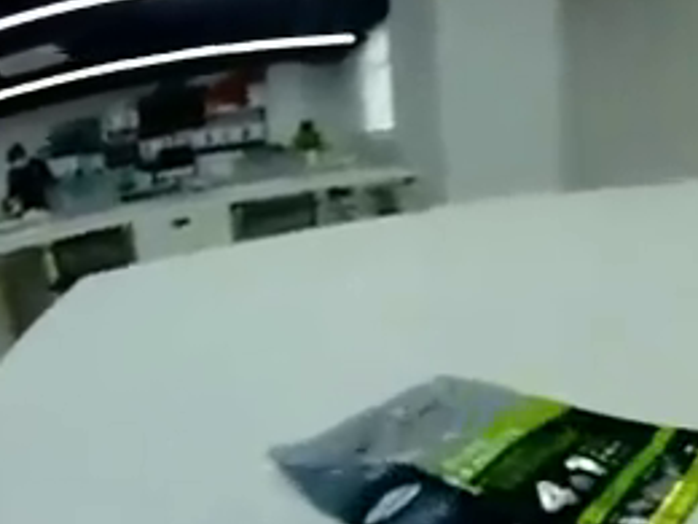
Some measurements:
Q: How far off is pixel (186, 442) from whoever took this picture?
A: 0.9 feet.
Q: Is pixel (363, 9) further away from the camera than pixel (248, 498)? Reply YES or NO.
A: YES
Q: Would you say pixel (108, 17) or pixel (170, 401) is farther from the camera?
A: Looks like pixel (108, 17).
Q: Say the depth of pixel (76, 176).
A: Pixel (76, 176) sits about 16.0 feet away.
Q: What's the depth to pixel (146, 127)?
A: Roughly 16.0 feet.
